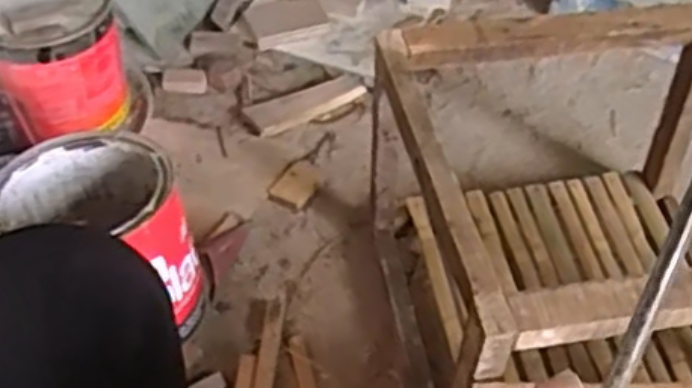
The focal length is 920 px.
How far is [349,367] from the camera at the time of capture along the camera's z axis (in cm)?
87.1

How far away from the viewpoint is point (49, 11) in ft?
3.117

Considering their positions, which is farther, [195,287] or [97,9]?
[97,9]

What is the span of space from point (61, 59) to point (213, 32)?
25.2 cm

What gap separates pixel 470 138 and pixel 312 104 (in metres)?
0.192

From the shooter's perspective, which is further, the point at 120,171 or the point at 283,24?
the point at 283,24

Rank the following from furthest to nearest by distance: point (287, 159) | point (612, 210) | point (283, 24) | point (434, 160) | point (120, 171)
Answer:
point (283, 24) > point (287, 159) > point (612, 210) > point (120, 171) > point (434, 160)

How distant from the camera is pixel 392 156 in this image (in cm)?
85.1

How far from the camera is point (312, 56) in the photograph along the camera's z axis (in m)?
1.154

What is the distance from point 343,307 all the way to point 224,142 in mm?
251

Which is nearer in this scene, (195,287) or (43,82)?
(195,287)

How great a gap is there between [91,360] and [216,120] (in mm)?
679

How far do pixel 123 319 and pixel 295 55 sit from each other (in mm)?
760

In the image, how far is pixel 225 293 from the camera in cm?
90.5

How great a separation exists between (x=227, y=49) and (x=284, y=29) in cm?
9.1

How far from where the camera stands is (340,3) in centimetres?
122.6

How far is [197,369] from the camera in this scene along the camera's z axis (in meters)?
0.846

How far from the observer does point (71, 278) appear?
42.3 cm

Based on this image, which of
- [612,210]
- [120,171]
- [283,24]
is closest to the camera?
[120,171]

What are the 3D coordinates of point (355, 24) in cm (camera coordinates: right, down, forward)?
(1.3, -22.1, 120.3)

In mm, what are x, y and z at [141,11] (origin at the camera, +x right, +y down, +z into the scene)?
(-243, -217, 1115)

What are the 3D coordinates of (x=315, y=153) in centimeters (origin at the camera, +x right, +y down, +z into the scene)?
(-3.5, -4.6, 104.2)

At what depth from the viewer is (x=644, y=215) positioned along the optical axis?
95.3 centimetres
